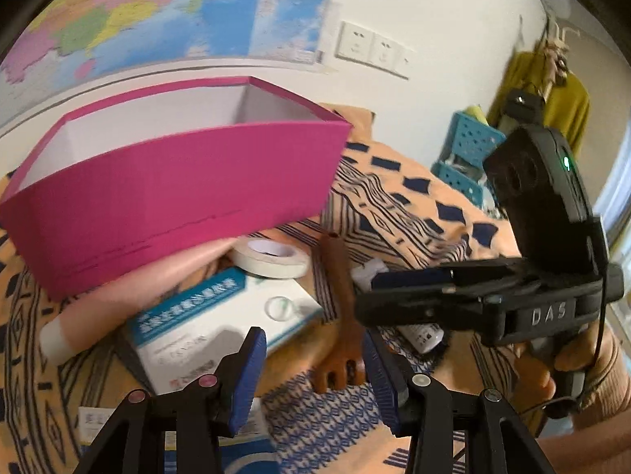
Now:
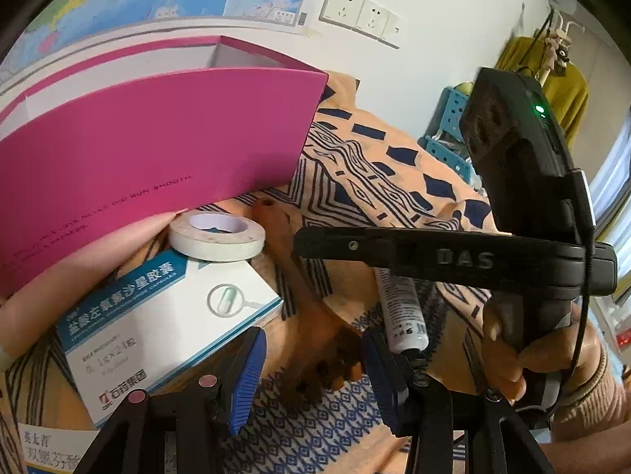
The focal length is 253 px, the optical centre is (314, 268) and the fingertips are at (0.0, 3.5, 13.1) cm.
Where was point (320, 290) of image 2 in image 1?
[356, 302]
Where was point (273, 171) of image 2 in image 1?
[305, 204]
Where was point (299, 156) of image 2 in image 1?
[327, 191]
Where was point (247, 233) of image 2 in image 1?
[295, 257]
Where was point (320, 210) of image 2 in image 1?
[348, 238]
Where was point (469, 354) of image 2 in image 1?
[477, 357]
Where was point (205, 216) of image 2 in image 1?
[259, 241]
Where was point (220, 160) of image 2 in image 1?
[264, 196]
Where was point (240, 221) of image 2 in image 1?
[288, 248]
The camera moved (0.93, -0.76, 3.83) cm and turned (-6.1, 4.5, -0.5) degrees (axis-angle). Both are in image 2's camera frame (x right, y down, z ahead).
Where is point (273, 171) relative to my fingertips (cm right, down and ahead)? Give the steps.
Same point in image 1: (305, 204)
Lens distortion: too large to triangulate
Depth ≈ 19.5 cm
Right of the camera ≈ -3.3 cm
Down from the camera ≈ -8.0 cm
From the fingertips = (right, down, depth) − fingertips = (-3.3, -8.0, 19.5) − (0.0, 3.5, 13.1) = (-3.3, -11.5, 6.4) cm
If I closed now, would that point be between the fingertips? no
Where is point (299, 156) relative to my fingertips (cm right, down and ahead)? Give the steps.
Same point in image 1: (327, 191)
Lens distortion: too large to triangulate
Depth ≈ 19.8 cm
Right of the camera ≈ -1.3 cm
Down from the camera ≈ -9.5 cm
From the fingertips = (right, down, depth) − fingertips = (-1.3, -9.5, 19.8) − (0.0, 3.5, 13.1) = (-1.3, -13.0, 6.7) cm
If I closed now, would that point be between the fingertips? no
